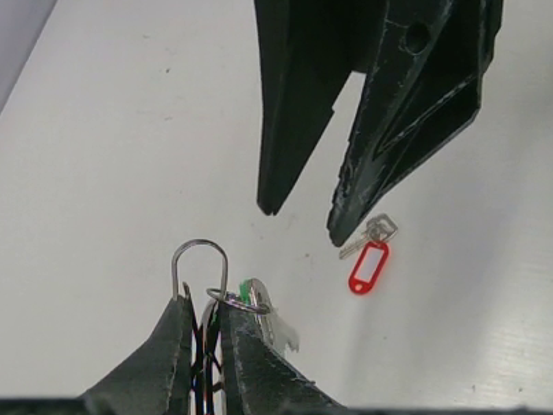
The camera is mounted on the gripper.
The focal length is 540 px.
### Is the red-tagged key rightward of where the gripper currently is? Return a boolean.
True

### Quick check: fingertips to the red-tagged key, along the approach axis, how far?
17.8cm

